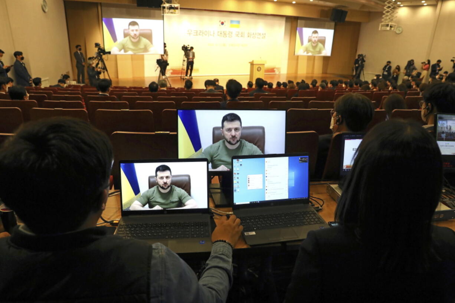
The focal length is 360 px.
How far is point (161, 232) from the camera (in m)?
1.37
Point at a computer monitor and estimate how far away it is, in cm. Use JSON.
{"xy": [211, 132], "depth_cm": 167.9}
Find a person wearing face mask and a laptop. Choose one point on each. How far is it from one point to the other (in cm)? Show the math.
Person wearing face mask: at (344, 121), depth ≈ 182.6 cm
Laptop: at (167, 213), depth ≈ 146.0 cm
Difference in the image plane ≈ 93.5 cm
Depth difference = 182.6 − 146.0 = 36.6 cm
Total distance = √(difference in the image plane² + depth difference²) = √(93.5² + 36.6²) = 100.4 cm
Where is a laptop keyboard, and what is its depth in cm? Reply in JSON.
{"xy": [164, 230], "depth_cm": 137.6}
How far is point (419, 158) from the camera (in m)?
0.87
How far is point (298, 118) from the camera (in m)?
2.56
